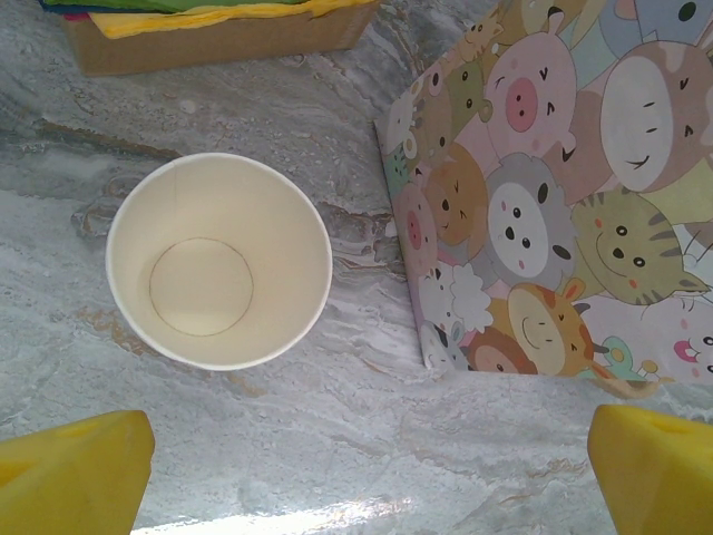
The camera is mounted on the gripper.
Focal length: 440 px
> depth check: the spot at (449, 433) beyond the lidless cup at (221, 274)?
Yes
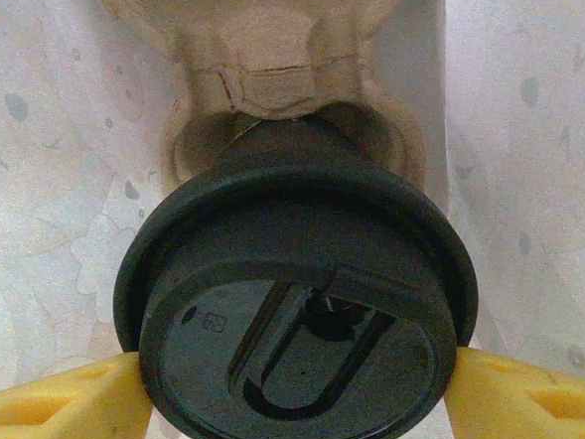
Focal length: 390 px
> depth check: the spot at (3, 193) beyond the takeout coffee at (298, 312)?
Yes
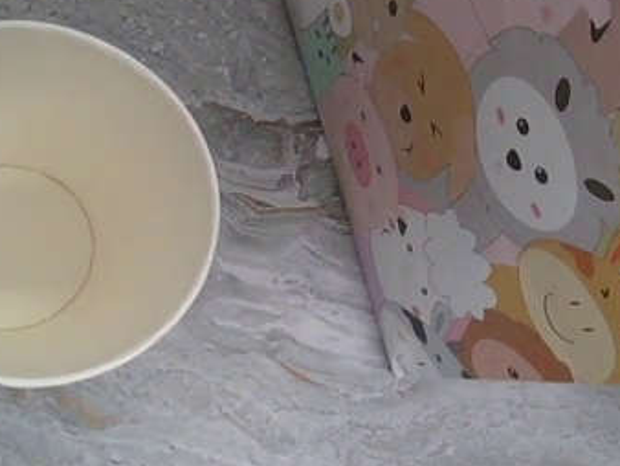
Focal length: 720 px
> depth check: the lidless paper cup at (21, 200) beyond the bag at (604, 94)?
Yes
